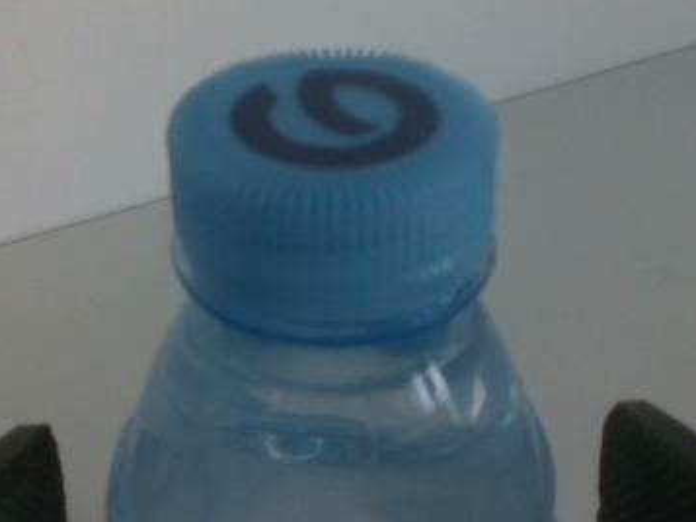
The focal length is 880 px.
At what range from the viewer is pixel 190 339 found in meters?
0.295

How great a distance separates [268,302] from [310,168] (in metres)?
0.071

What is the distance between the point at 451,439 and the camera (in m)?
0.266

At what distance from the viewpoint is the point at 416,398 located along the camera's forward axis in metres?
0.279

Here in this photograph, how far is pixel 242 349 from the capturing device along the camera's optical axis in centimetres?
29.3

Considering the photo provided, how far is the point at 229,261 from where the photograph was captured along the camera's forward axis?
1.094ft

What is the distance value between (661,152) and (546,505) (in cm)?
21.4

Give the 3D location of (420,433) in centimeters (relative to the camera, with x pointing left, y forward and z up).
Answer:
(-2.2, 26.8, -5.2)

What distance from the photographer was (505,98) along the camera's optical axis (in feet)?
1.381

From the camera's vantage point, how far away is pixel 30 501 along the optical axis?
10.5 cm

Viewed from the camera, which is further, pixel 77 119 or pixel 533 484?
pixel 77 119

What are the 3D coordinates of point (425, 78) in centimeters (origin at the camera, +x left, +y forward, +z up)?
(-3.4, 38.9, 8.0)

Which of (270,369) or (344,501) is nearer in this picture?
(344,501)

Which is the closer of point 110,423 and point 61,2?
point 110,423

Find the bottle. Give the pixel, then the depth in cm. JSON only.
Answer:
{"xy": [332, 156], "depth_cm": 36.9}

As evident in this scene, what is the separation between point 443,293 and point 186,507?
0.124 m

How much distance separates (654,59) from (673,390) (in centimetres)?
26.6

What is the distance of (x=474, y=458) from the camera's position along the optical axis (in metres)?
0.260
